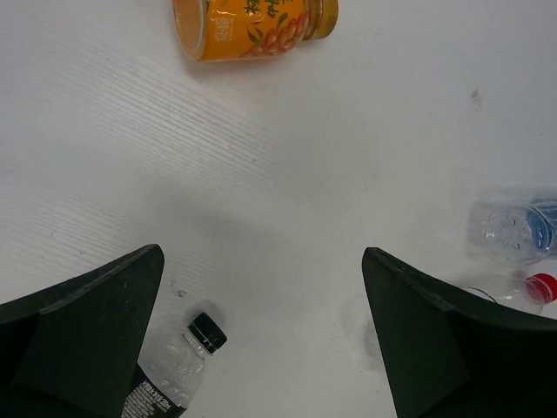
**If the picture were mirrored top-to-bottom, would the black cap at column 204, row 328 then sit nearer the top edge than the orange bottle at column 218, row 30?**
yes

**Would the black cap at column 204, row 328 survive a crop that discards everything to the right of the gripper?**
yes

